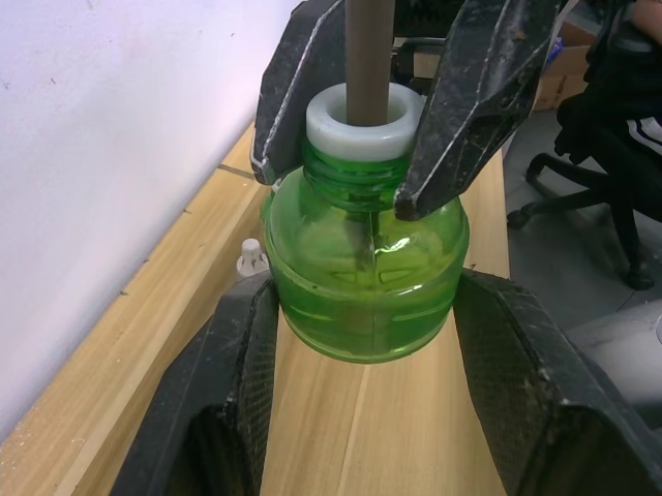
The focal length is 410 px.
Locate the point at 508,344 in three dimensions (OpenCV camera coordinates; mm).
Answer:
(29, 16, 67)

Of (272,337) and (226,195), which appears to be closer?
(272,337)

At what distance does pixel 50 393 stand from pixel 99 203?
0.126 metres

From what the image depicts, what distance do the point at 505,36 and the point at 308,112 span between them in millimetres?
34

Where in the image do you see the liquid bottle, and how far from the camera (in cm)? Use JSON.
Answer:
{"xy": [363, 274], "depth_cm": 7.5}

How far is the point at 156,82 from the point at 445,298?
315 mm

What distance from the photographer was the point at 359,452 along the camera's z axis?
0.744 feet

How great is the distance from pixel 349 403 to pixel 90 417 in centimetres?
15.4

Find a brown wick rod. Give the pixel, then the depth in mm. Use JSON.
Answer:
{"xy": [369, 56], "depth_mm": 58}

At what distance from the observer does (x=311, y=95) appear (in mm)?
76

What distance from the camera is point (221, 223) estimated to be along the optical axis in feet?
1.198

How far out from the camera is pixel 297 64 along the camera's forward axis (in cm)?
7.2

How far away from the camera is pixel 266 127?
0.073m

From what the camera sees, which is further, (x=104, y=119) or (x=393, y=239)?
(x=104, y=119)

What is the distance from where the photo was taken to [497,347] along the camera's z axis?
0.072 m

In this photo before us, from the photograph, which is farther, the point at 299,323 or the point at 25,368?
the point at 25,368

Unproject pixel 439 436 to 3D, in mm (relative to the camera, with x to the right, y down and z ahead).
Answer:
(63, 110, 235)

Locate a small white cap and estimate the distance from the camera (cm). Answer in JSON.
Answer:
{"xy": [249, 255], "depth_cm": 30.8}

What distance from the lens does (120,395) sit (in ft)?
0.821

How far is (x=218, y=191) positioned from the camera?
0.397 meters
